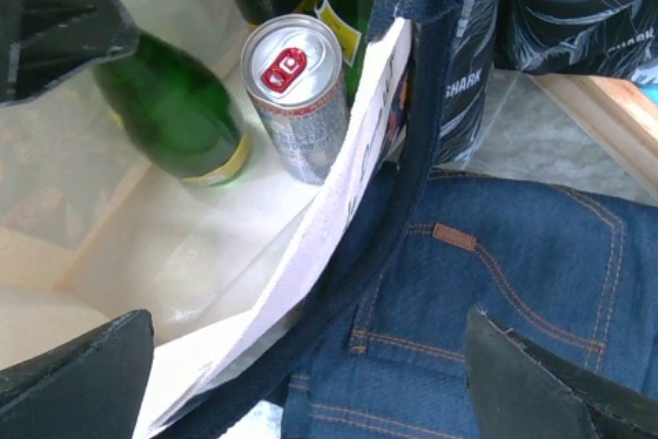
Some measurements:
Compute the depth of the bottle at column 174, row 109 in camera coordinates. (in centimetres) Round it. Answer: 31 centimetres
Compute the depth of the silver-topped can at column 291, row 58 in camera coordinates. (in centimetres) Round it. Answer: 27 centimetres
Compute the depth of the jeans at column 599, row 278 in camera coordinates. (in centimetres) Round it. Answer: 34 centimetres
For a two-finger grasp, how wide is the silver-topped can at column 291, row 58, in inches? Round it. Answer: 2 inches
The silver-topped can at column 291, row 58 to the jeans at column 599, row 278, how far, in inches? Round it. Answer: 9 inches
